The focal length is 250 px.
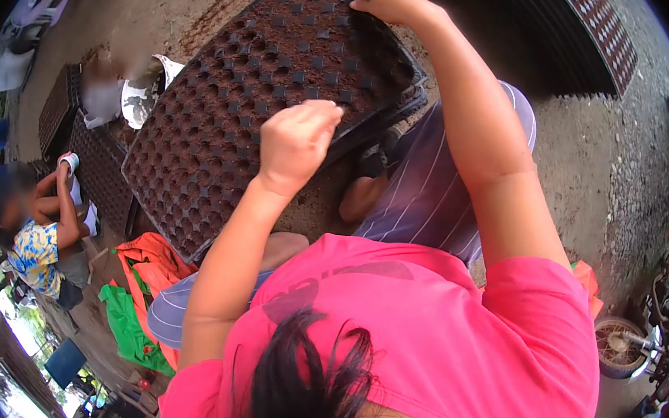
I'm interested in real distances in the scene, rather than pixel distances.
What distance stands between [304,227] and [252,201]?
439 mm

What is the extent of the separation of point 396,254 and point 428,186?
10.2 centimetres

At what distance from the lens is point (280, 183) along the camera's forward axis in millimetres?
280

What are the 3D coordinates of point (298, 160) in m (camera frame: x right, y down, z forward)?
(-0.039, -0.053, 0.265)

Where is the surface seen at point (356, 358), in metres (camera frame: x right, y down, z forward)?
(0.015, 0.097, 0.139)

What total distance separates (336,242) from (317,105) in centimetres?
21.0

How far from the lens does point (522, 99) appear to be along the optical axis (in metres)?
0.237

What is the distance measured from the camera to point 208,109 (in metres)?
0.351

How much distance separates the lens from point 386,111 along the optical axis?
398 mm

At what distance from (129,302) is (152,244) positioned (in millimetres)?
564

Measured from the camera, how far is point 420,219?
0.329 meters

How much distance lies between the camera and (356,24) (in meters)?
0.292

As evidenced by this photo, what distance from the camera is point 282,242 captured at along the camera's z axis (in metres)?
0.657

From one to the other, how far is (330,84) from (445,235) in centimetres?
26.8

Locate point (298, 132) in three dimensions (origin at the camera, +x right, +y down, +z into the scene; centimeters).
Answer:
(-3.7, -8.0, 24.9)

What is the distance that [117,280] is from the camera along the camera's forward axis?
1010 mm

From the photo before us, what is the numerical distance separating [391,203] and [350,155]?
31.4cm

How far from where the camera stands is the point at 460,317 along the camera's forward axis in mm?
155
